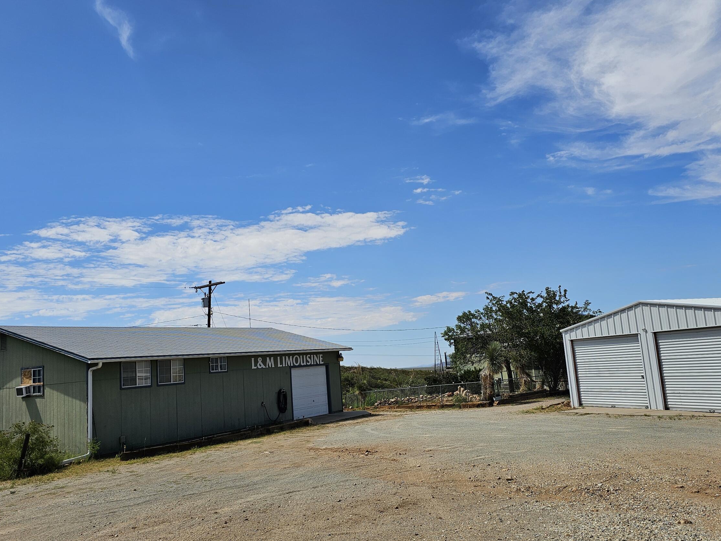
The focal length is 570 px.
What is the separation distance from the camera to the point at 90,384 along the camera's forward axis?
51.2 ft

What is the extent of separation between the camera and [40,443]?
13659 mm

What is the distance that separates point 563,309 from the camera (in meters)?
28.4

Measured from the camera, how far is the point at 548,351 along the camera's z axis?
28144mm

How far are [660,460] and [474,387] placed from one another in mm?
20731

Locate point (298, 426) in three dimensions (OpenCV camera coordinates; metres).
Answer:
(-2.30, 5.85, 21.03)

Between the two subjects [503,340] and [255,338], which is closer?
[255,338]

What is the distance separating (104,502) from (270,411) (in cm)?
1234

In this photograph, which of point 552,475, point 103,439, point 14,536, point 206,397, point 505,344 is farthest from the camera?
point 505,344

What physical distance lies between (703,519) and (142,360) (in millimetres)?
15009

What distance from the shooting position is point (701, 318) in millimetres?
16754

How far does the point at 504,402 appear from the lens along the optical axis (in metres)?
25.9

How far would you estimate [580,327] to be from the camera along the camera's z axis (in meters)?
21.4

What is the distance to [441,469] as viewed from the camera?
978cm

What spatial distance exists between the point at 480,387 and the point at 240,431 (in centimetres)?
1434

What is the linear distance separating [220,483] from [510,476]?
5043mm

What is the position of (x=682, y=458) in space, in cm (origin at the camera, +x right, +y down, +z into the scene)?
(532, 312, 926)

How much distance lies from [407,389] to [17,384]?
18.4 meters

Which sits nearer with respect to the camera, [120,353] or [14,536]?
[14,536]

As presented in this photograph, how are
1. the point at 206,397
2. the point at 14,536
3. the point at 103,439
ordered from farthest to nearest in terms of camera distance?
the point at 206,397 → the point at 103,439 → the point at 14,536

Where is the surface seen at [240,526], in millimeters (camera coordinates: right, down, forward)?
(-1469, 3146, 6923)

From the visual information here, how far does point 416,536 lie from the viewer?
6.08 meters

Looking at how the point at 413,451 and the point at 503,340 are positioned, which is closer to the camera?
the point at 413,451
